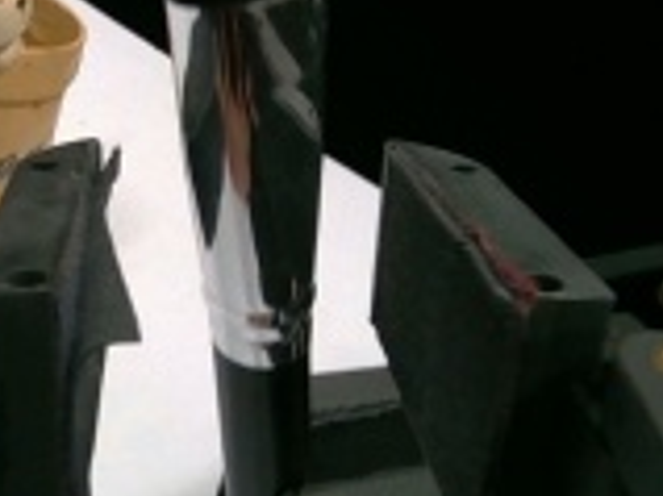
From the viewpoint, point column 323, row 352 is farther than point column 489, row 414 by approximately 27.8 centimeters.
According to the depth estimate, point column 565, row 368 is 7.9 centimeters from the camera.
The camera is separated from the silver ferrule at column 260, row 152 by 8.9 centimeters.
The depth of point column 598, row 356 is 8.0 centimeters.
